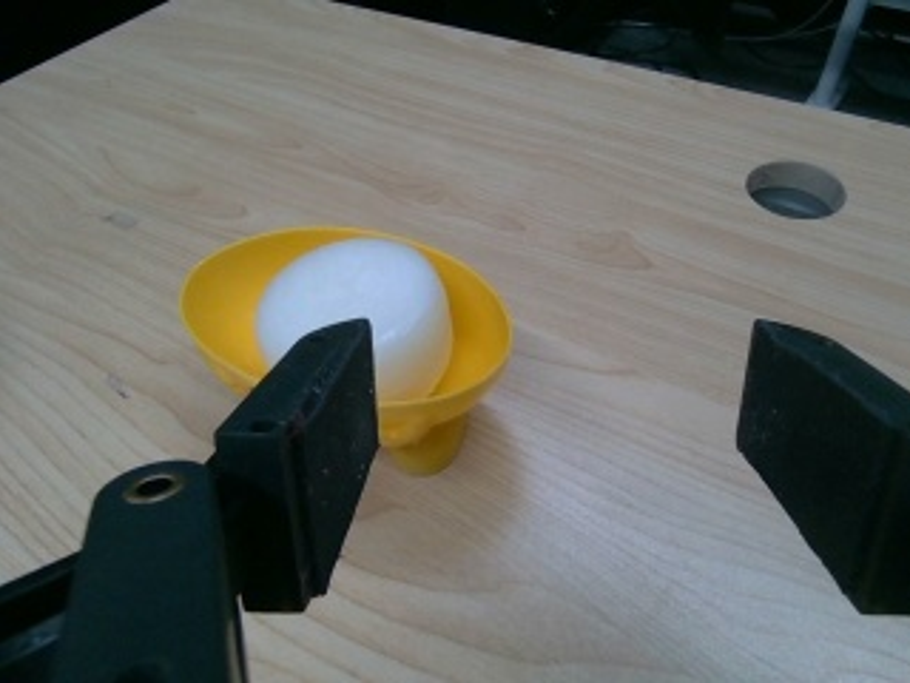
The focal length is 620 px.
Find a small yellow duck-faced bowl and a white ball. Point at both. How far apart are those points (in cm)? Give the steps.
Small yellow duck-faced bowl: pixel (422, 422), depth ~ 19.5 cm
White ball: pixel (359, 277), depth ~ 20.8 cm
Gap in the image plane ~ 5.2 cm
Depth gap = 20.8 - 19.5 = 1.3 cm
Distance = sqrt(gap in the image plane**2 + depth gap**2) = sqrt(5.2**2 + 1.3**2) = 5.4 cm
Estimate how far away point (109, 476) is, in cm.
24.1
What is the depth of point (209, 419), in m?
0.256
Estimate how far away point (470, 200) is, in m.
0.337
